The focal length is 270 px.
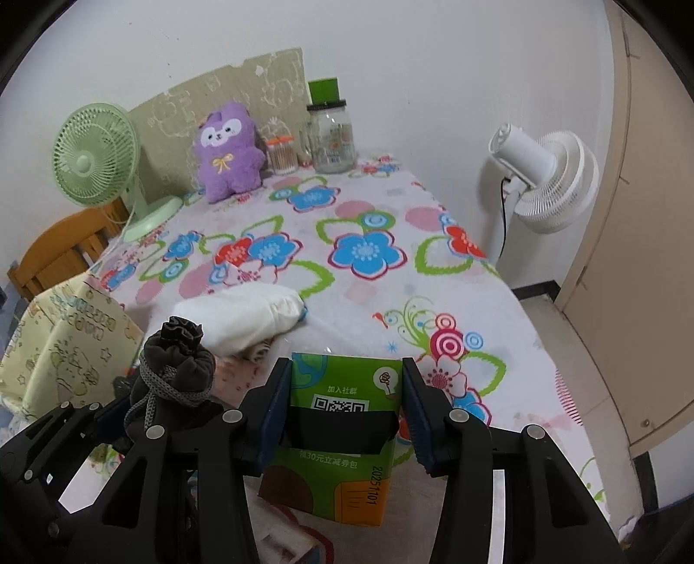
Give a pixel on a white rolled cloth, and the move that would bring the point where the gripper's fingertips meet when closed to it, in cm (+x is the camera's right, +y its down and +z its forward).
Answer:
[243, 317], offset (-7.0, -2.3, 4.3)

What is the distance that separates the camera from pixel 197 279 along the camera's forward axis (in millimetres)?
288

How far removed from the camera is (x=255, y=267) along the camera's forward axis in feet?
0.942

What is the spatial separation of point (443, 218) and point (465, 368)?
0.703 feet

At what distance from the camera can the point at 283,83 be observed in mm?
433

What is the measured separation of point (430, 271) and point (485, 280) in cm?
5.5

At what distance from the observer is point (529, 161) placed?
1.414 feet

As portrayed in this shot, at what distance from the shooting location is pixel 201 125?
0.420m

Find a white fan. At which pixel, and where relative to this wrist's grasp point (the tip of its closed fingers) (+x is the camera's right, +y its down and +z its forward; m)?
[542,182], offset (0.457, -0.301, 0.322)

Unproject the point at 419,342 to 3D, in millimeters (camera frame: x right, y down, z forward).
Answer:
(56, 34, 196)

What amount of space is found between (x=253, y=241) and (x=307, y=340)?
18.4cm

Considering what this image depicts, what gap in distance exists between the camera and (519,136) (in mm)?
406

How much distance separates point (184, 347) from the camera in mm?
101

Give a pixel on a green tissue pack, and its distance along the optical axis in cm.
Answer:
(343,430), 9.7 cm

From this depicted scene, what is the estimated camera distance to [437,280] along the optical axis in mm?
239

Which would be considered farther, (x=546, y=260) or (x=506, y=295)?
(x=546, y=260)

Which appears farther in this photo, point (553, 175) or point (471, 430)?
point (553, 175)

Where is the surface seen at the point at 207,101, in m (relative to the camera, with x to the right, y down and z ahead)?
(-0.309, -0.439, 0.422)

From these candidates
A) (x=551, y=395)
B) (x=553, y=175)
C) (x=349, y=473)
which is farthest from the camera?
(x=553, y=175)
